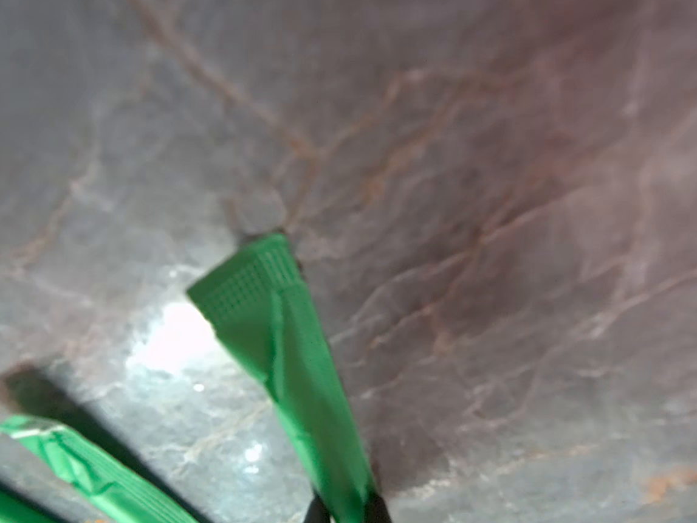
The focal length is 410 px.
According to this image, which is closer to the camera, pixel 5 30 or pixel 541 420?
pixel 5 30

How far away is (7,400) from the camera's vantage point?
0.243ft

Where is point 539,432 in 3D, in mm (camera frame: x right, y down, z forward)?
(37, 31, 77)

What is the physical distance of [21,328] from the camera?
0.064 metres

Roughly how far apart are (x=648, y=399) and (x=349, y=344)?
0.179 ft

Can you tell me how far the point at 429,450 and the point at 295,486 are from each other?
0.105 feet

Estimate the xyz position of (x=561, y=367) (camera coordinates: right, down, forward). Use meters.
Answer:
(0.035, 0.016, 0.067)

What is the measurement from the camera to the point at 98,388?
0.072 meters

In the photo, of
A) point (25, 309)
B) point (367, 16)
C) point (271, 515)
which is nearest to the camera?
point (367, 16)

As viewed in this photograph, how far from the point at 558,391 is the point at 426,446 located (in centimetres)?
2.7

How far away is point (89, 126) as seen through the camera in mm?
47

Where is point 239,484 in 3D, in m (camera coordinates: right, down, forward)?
(-0.024, 0.047, 0.089)

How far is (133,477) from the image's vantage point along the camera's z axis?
3.30 inches

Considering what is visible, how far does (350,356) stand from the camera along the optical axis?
6.6 cm

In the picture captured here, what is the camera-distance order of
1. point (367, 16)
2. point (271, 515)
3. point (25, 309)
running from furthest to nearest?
1. point (271, 515)
2. point (25, 309)
3. point (367, 16)

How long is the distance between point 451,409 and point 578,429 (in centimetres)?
2.6

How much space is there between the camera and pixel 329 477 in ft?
0.263

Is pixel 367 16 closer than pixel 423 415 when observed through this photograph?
Yes

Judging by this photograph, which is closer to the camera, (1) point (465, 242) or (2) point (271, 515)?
(1) point (465, 242)

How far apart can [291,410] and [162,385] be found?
2.3 cm

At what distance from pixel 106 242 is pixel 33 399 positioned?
1.60 inches

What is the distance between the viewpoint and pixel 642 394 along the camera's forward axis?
0.230ft

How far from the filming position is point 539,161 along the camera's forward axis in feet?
0.158
